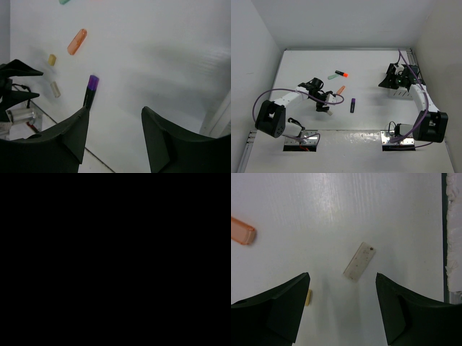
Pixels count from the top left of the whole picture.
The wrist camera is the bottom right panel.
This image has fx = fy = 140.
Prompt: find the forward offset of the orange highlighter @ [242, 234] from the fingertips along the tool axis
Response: 6.3 cm

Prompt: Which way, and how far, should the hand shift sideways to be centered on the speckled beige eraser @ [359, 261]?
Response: 2.3 cm right

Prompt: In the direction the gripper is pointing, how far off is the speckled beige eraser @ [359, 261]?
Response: 4.3 cm

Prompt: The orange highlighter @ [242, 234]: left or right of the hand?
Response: left

